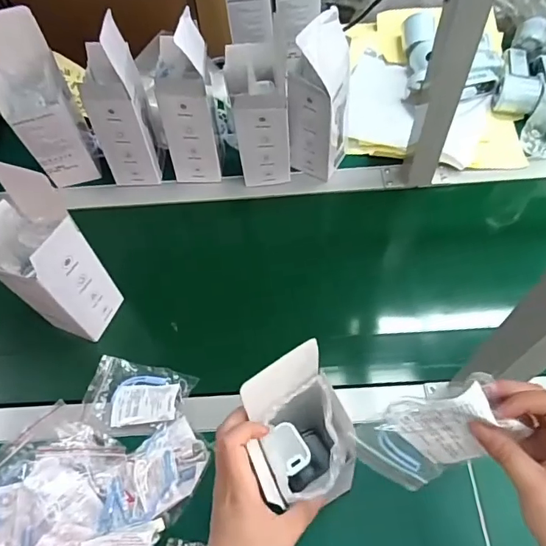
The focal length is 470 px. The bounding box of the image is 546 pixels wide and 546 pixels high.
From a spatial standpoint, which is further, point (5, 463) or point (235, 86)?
point (235, 86)

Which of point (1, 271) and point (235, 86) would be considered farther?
point (235, 86)

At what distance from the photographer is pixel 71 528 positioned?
476mm

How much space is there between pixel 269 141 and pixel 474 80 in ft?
1.26

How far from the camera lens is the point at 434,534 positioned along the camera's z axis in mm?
510

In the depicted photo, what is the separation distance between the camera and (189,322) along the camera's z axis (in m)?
0.82

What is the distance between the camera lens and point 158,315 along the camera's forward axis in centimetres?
78.7

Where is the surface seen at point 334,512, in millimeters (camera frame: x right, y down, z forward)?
(70, 270, 536)

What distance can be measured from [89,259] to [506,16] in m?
1.35

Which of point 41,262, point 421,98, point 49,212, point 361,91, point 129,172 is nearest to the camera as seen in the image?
point 41,262

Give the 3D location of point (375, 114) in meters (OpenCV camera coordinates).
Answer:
(0.179, -0.279, 0.832)

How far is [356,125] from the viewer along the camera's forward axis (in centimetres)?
84.1

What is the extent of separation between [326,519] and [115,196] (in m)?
0.51

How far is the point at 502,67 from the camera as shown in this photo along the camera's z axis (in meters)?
0.79

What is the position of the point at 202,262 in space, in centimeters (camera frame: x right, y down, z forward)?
(-12.1, -1.8, 81.3)

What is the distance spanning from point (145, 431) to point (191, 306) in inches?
11.49

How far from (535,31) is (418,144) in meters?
0.36

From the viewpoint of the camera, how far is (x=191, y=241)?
0.80 metres

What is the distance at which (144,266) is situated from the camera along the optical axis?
0.76 m

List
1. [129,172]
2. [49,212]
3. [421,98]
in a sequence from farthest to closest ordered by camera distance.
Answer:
[129,172], [421,98], [49,212]

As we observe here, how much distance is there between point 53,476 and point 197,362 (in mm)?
349

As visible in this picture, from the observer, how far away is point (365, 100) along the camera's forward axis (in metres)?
0.83
